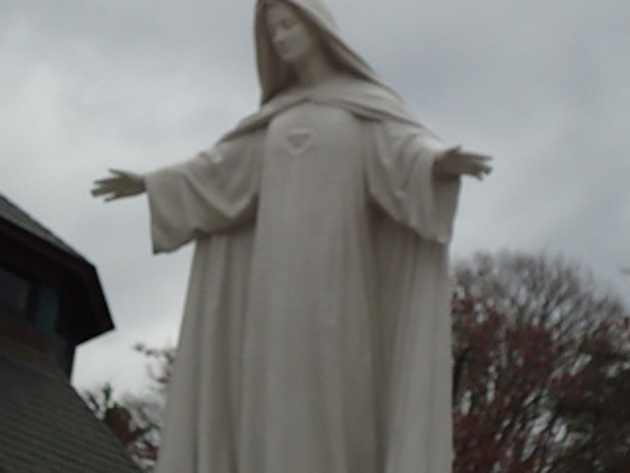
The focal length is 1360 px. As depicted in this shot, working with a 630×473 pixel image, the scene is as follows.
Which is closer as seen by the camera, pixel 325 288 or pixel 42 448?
pixel 325 288

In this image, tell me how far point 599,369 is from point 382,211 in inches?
865

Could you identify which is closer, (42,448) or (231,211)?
(231,211)

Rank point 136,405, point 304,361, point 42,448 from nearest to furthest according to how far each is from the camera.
point 304,361 → point 42,448 → point 136,405

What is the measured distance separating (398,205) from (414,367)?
0.68 m

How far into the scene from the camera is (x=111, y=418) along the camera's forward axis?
32930 millimetres

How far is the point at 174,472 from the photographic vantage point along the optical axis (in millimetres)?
5569

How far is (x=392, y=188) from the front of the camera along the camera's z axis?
18.4 feet

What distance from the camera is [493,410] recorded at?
24100 millimetres

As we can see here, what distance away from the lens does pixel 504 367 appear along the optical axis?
24711mm

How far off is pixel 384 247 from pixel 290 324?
602 millimetres

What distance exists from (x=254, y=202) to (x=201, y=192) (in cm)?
26

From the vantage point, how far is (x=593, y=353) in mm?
24863

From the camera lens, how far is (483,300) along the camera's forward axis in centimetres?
2660

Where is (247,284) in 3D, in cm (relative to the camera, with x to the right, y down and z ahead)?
(-29, 21, 586)

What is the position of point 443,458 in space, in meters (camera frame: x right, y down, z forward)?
(0.49, 0.84, 5.21)

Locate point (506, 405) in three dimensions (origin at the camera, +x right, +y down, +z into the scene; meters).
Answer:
(3.43, 3.00, 24.32)

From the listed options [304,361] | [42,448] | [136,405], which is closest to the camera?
[304,361]

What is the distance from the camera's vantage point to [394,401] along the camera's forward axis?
5387 millimetres

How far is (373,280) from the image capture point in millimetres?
5680

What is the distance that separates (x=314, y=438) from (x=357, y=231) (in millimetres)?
885

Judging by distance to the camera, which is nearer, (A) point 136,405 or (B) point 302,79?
(B) point 302,79

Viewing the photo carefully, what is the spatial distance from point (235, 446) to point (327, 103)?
1.50 m
